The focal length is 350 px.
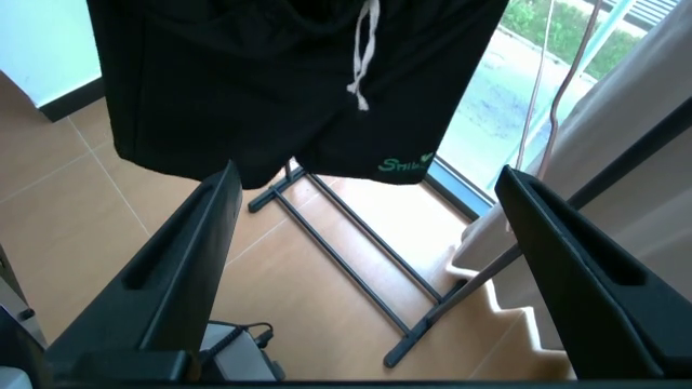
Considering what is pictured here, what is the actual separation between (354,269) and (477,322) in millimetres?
466

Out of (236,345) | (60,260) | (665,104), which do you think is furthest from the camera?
(60,260)

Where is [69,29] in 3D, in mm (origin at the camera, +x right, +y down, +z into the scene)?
(-1191, -720, 1499)

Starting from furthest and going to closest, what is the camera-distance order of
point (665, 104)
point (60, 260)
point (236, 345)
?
1. point (60, 260)
2. point (236, 345)
3. point (665, 104)

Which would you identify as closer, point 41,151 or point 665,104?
point 665,104

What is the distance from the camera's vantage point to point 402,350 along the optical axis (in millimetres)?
1146

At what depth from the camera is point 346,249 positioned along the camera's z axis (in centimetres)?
132.4

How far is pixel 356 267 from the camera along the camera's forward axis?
1293mm

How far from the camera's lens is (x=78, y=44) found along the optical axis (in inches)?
61.33

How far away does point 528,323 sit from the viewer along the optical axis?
1211 mm

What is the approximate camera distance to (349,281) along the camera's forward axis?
126.7 centimetres

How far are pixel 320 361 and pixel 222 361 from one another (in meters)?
0.338

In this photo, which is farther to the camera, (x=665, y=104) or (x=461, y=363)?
(x=461, y=363)

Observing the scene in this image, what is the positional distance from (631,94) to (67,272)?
5.741 feet

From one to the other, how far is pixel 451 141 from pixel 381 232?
21.21 inches

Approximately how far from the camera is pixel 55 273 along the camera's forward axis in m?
1.286

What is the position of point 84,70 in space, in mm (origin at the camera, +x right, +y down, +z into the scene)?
(-1234, -593, 1644)

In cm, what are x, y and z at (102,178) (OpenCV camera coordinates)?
(-103.5, -6.9, 148.3)

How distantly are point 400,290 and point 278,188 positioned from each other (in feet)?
2.050

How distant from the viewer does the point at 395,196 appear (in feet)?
4.727

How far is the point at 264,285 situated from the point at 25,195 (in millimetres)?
1105

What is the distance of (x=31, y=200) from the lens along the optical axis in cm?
142.5
